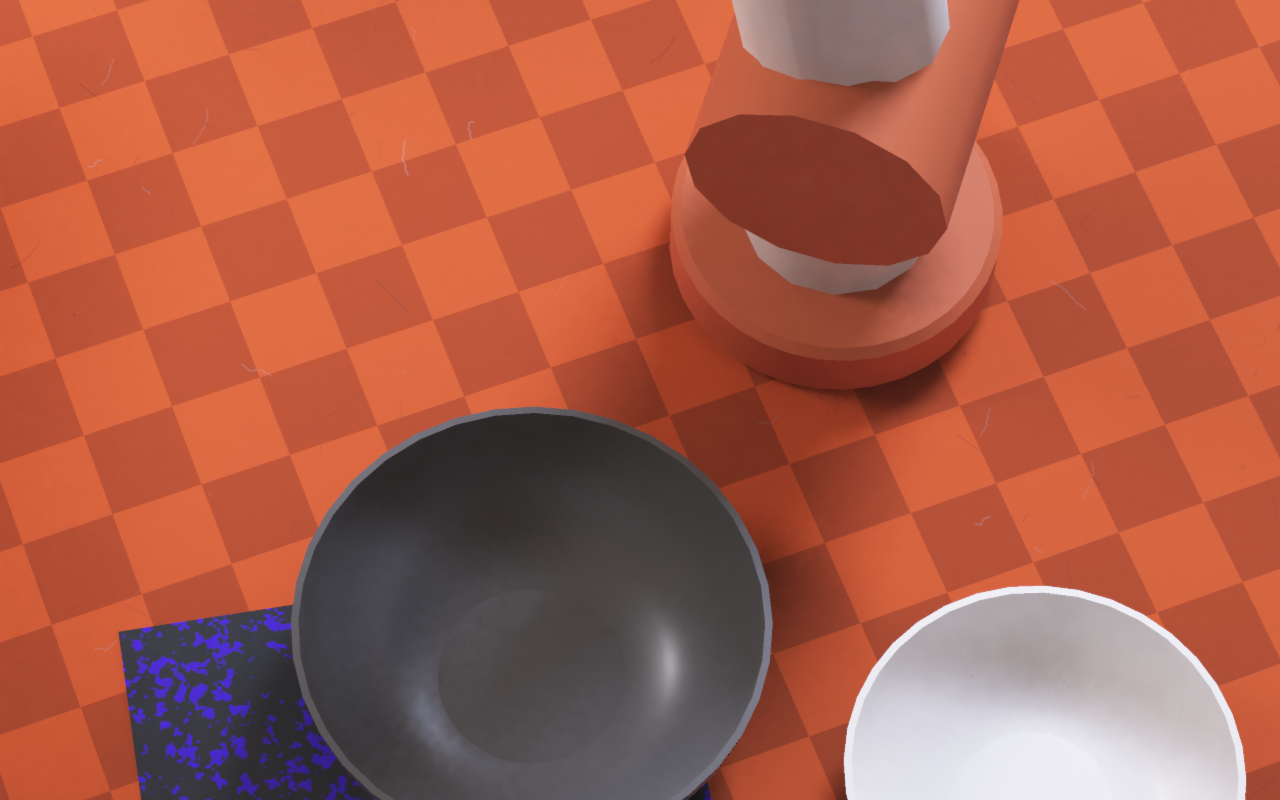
Along the camera's viewing axis, point (319,609) is 6 feet out.
The actual distance between point (639,636) and point (1004,172) is close to 1 foot.
Taking depth into account, point (971,686) and point (319,609) are 1 foot apart.
Between point (753,272) and point (198,82), the distance is 1 foot.
